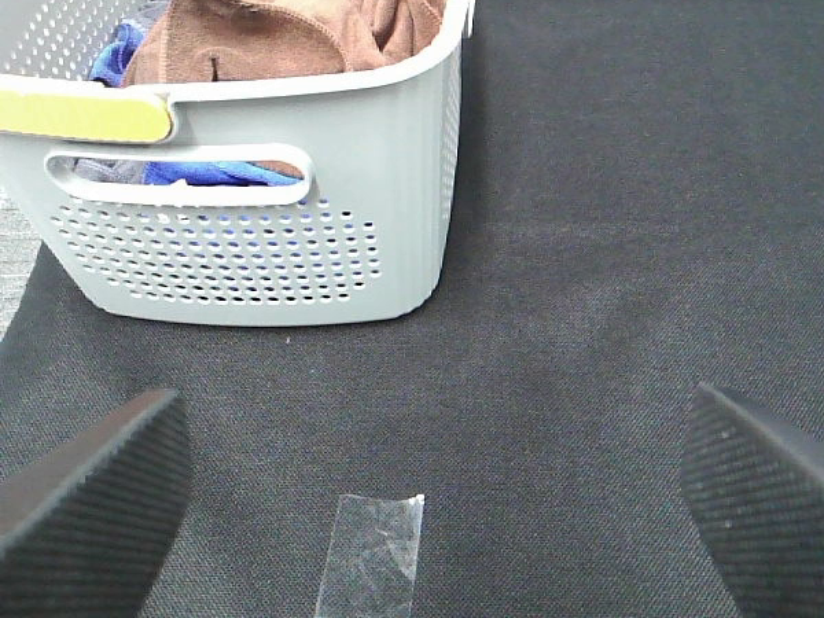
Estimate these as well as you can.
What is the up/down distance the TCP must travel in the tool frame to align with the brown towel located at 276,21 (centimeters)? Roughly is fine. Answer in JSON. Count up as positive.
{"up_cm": 6}
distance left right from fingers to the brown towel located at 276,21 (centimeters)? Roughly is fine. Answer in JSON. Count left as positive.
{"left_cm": 10}
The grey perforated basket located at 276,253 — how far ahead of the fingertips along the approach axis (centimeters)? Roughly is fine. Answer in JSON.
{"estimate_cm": 24}
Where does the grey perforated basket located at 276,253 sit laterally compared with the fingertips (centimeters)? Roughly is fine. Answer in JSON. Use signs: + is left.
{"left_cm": 8}
